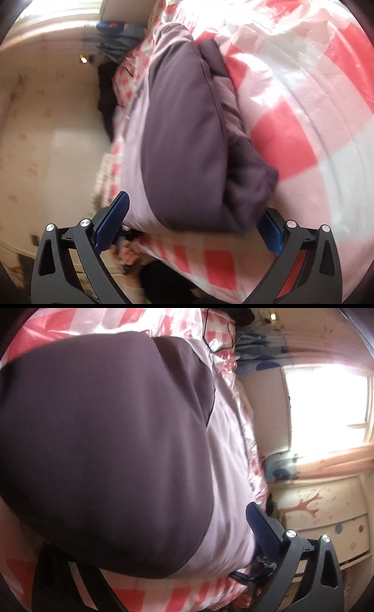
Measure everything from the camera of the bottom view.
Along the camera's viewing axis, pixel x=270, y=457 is 1.48m out.
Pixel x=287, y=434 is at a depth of 1.28m.
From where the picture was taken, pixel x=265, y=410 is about 1.16m away.
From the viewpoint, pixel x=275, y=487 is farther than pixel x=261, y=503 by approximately 0.65m.
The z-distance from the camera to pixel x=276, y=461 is 1.39m.
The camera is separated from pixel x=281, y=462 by 1.38m.
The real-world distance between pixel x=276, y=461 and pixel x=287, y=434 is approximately 0.33m.
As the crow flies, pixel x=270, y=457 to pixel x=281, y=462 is 0.16m.
